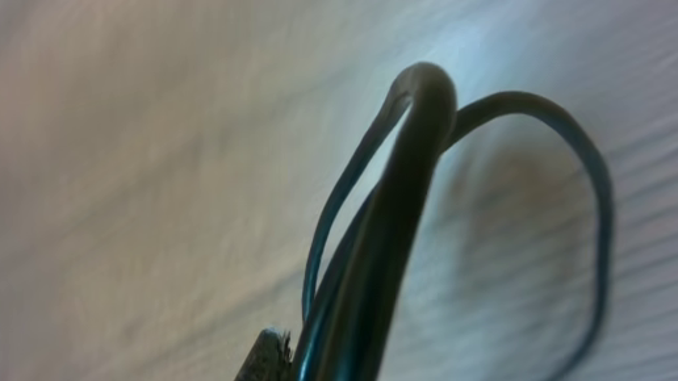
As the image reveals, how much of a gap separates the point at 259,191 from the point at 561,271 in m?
0.17

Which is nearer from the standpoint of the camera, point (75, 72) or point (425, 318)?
point (425, 318)

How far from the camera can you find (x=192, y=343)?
0.29 metres

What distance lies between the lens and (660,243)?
199 millimetres

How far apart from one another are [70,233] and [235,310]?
0.15 metres

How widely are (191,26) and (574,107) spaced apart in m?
0.22

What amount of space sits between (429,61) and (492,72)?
0.03 m

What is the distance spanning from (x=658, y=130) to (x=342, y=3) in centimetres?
16.0

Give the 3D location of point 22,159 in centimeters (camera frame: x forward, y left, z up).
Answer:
(32.6, 25.6, 2.5)

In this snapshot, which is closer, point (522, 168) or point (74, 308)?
point (522, 168)

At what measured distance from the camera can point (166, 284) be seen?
0.29 meters

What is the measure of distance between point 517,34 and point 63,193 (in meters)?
0.33

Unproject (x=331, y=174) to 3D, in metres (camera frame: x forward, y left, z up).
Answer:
(0.244, 0.004, 0.009)

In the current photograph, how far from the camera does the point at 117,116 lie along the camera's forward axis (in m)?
0.29

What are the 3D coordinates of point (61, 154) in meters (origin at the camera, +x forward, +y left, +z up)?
(0.311, 0.213, 0.028)

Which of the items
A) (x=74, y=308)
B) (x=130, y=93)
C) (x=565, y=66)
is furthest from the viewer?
(x=74, y=308)

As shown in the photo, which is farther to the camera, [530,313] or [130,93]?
[130,93]

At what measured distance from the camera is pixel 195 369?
29.4 centimetres

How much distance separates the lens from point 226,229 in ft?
0.89

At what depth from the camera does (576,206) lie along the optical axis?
0.681 feet

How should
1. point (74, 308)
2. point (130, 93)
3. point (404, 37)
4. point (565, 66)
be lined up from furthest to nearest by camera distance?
1. point (74, 308)
2. point (130, 93)
3. point (404, 37)
4. point (565, 66)

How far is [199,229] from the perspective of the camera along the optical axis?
0.28 meters

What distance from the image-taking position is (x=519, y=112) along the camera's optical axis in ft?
0.69
